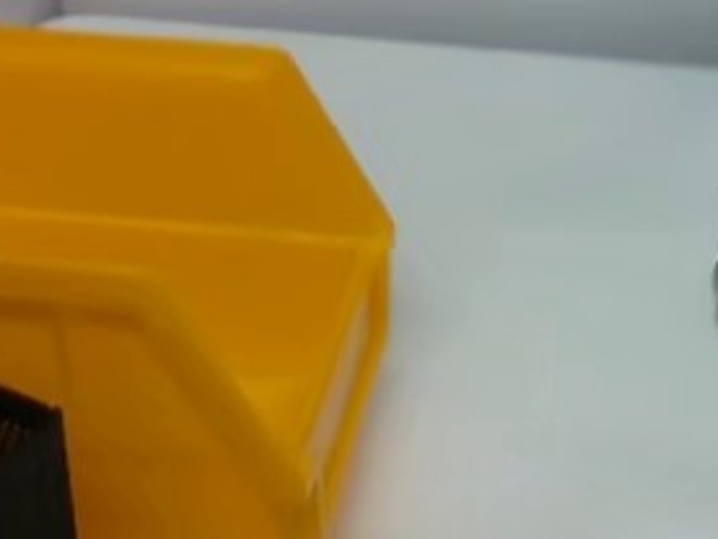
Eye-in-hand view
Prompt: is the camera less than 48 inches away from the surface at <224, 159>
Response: Yes

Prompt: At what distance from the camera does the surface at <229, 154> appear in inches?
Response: Approximately 19.6 inches

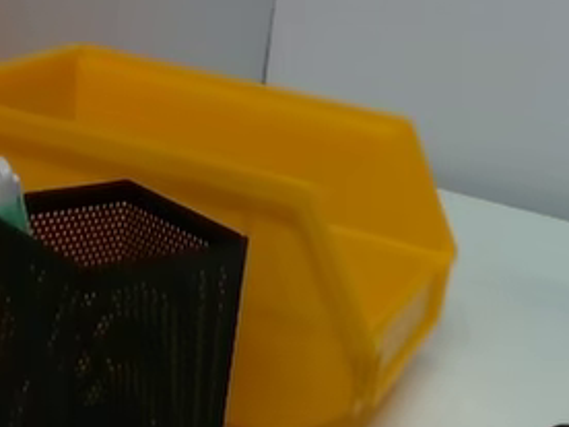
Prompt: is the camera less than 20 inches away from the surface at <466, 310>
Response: No

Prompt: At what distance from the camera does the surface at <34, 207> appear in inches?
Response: Approximately 18.2 inches

